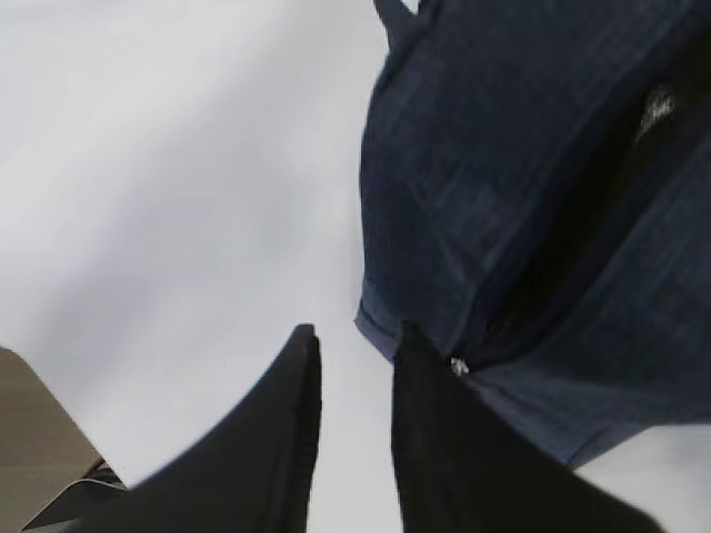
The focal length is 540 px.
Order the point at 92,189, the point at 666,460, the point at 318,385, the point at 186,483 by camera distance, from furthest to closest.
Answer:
the point at 92,189, the point at 666,460, the point at 318,385, the point at 186,483

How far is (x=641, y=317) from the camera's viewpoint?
12.0cm

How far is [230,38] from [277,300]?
20.1 cm

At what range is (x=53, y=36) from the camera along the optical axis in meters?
0.409

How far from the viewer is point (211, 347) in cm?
30.2

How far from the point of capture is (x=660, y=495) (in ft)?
0.818

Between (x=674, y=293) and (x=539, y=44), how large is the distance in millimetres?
61

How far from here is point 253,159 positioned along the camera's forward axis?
1.139 feet

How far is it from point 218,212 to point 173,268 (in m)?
0.042

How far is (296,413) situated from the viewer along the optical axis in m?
0.083

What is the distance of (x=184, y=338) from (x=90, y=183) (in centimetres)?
12.8

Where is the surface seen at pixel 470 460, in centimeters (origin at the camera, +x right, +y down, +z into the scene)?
(1.4, 2.8, 7.0)

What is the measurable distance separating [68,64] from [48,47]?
27 mm

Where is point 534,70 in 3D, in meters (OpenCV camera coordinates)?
(0.039, -0.038, 0.120)

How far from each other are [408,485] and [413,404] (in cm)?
2.0

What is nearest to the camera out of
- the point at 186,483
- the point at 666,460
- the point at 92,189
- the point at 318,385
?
the point at 186,483

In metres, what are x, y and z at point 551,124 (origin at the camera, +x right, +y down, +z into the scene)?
(0.042, -0.026, 0.120)

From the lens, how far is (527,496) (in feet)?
0.203

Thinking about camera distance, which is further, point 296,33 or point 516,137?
point 296,33

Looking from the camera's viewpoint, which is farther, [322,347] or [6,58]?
[6,58]

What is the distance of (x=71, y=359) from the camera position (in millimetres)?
308

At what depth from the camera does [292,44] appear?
0.381m
